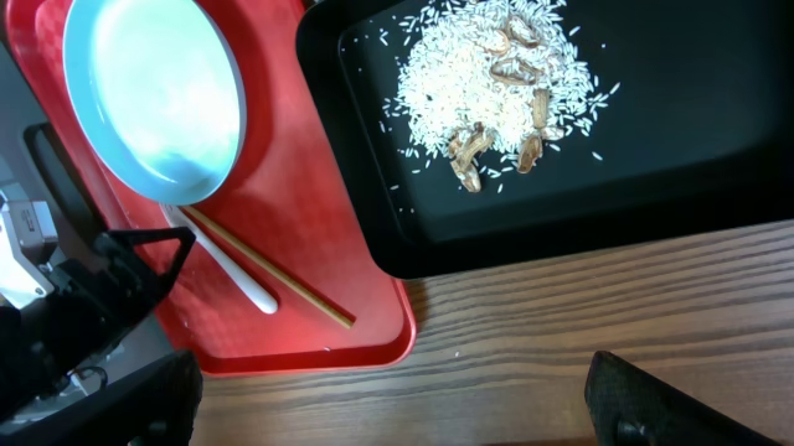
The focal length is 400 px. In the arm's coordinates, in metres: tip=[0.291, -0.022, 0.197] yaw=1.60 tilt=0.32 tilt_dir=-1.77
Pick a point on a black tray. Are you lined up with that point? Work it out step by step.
Black tray: pixel (692, 175)
Going straight down, the gripper lands at: (485, 174)
Gap right in the image ~ 0.121 m
Gap up in the image ~ 0.008 m
Image right, in the arm's axes = (cos(yaw), sin(yaw)) = (cos(1.60), sin(1.60)) = (-0.029, 1.000)
Image up, in the arm's axes = (-sin(yaw), cos(yaw)) = (-1.000, -0.029)
Move = gap right * image right + gap up * image up = 0.121 * (-0.029, 1.000) + 0.008 * (-1.000, -0.029) = (-0.012, 0.121) m
New position = tip + move = (0.291, -0.022) + (-0.012, 0.121) = (0.279, 0.099) m
Length of the move = sqrt((-0.012)**2 + 0.121**2) = 0.122 m
Lined up (within 0.02 m)? 0.122 >= 0.02, so no
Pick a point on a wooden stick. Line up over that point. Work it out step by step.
Wooden stick: pixel (221, 233)
Going straight down, the gripper lands at: (485, 174)
Gap right in the image ~ -0.235 m
Gap up in the image ~ -0.074 m
Image right, in the arm's axes = (cos(yaw), sin(yaw)) = (cos(1.60), sin(1.60)) = (-0.029, 1.000)
Image up, in the arm's axes = (-sin(yaw), cos(yaw)) = (-1.000, -0.029)
Move = gap right * image right + gap up * image up = -0.235 * (-0.029, 1.000) + (-0.074) * (-1.000, -0.029) = (0.081, -0.233) m
New position = tip + move = (0.291, -0.022) + (0.081, -0.233) = (0.372, -0.255) m
Length of the move = sqrt(0.081**2 + (-0.233)**2) = 0.247 m
Lined up already (within 0.02 m)? 0.247 >= 0.02, so no
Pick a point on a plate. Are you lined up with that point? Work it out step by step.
Plate: pixel (150, 66)
Going straight down, the gripper lands at: (485, 174)
Gap right in the image ~ -0.282 m
Gap up in the image ~ 0.071 m
Image right, in the arm's axes = (cos(yaw), sin(yaw)) = (cos(1.60), sin(1.60)) = (-0.029, 1.000)
Image up, in the arm's axes = (-sin(yaw), cos(yaw)) = (-1.000, -0.029)
Move = gap right * image right + gap up * image up = -0.282 * (-0.029, 1.000) + 0.071 * (-1.000, -0.029) = (-0.063, -0.284) m
New position = tip + move = (0.291, -0.022) + (-0.063, -0.284) = (0.228, -0.306) m
Length of the move = sqrt((-0.063)**2 + (-0.284)**2) = 0.291 m
Lined up (within 0.02 m)? 0.291 >= 0.02, so no
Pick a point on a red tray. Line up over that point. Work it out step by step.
Red tray: pixel (279, 203)
Going straight down, the gripper lands at: (485, 174)
Gap right in the image ~ -0.171 m
Gap up in the image ~ -0.041 m
Image right, in the arm's axes = (cos(yaw), sin(yaw)) = (cos(1.60), sin(1.60)) = (-0.029, 1.000)
Image up, in the arm's axes = (-sin(yaw), cos(yaw)) = (-1.000, -0.029)
Move = gap right * image right + gap up * image up = -0.171 * (-0.029, 1.000) + (-0.041) * (-1.000, -0.029) = (0.046, -0.170) m
New position = tip + move = (0.291, -0.022) + (0.046, -0.170) = (0.337, -0.192) m
Length of the move = sqrt(0.046**2 + (-0.170)**2) = 0.176 m
Lined up already (within 0.02 m)? 0.176 >= 0.02, so no
